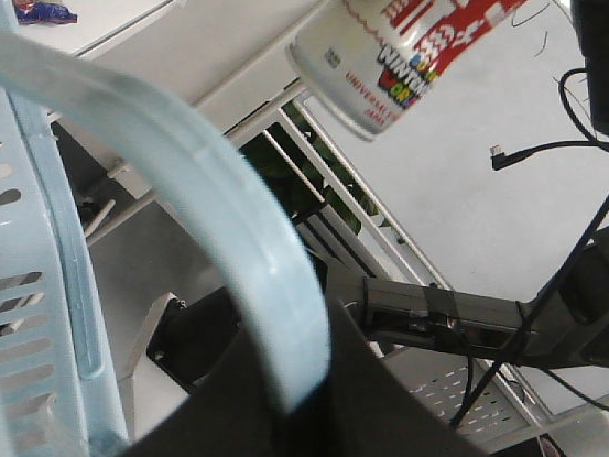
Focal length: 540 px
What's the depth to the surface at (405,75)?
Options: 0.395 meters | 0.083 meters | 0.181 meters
0.181 meters
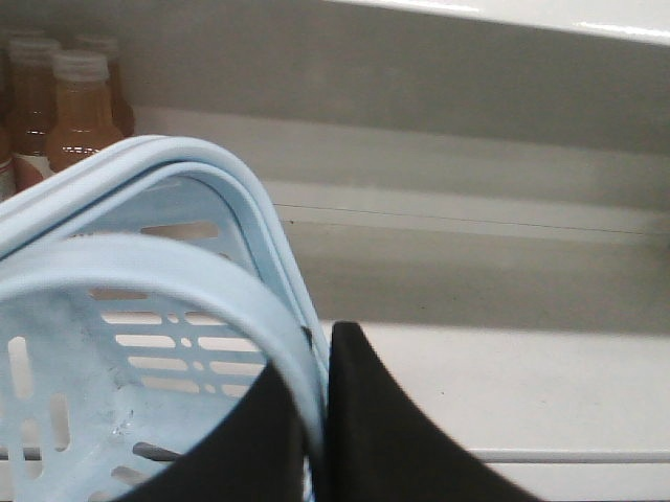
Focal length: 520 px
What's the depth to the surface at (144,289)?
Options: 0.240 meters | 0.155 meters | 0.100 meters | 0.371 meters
0.100 meters
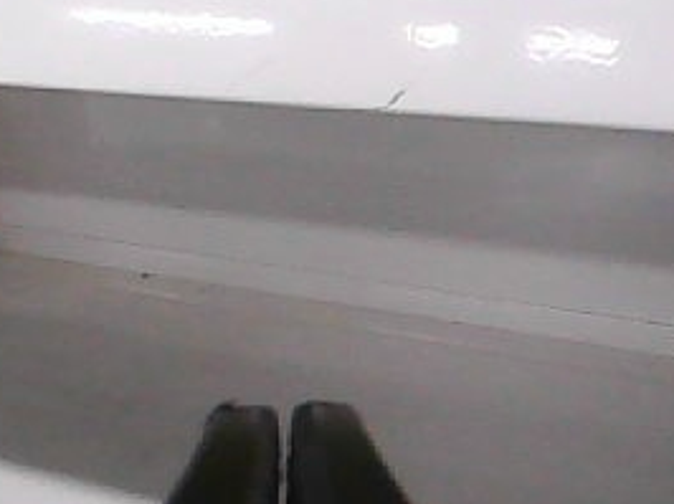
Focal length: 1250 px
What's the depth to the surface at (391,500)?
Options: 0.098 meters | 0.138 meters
0.098 meters
